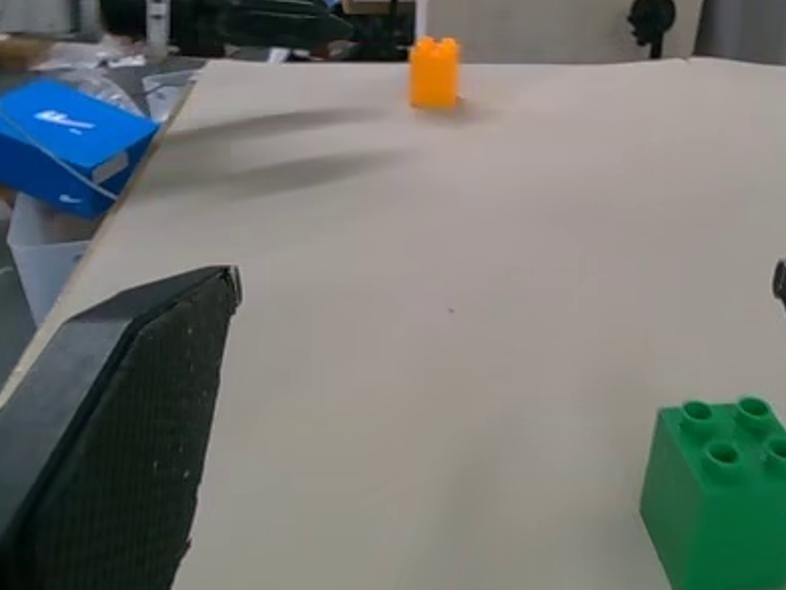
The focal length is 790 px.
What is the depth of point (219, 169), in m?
0.437
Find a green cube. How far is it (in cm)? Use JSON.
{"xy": [730, 486], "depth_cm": 19.1}
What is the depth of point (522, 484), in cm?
23.6
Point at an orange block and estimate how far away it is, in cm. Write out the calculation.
Location: (436, 61)
Edges: (434, 41), (434, 109)
Apparent span = 109 − 41 = 68 px
Actual span ≈ 4.7 cm
Distance = focal length × actual span / apparent span = 790 × 4.7 / 68 = 54.6 cm
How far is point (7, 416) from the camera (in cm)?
6.4
